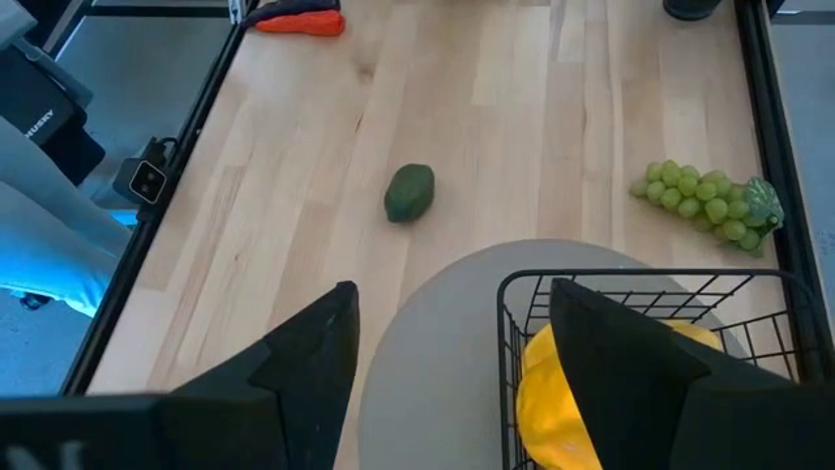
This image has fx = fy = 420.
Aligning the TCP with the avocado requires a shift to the left.
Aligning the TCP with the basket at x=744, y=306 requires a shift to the right.
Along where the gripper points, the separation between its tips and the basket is 10.4 in.
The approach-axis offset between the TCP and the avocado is 14.1 in.
